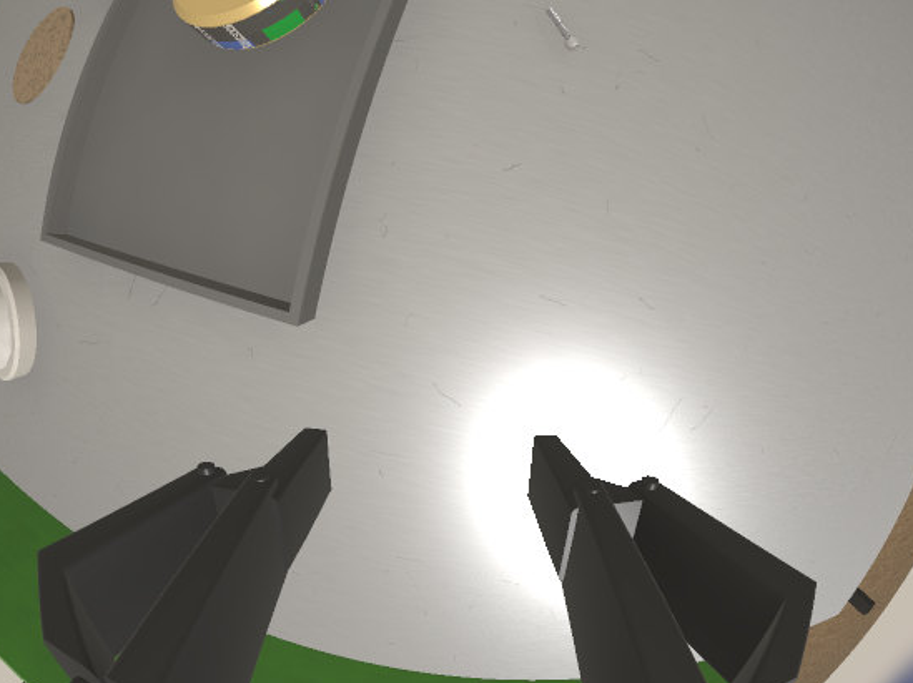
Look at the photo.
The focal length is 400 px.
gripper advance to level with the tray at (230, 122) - 2.3 in
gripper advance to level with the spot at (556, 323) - 2.5 in
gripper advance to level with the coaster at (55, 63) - 2.2 in
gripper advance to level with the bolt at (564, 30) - 2.1 in
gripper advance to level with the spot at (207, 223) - 2.4 in
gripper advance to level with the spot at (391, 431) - 2.6 in
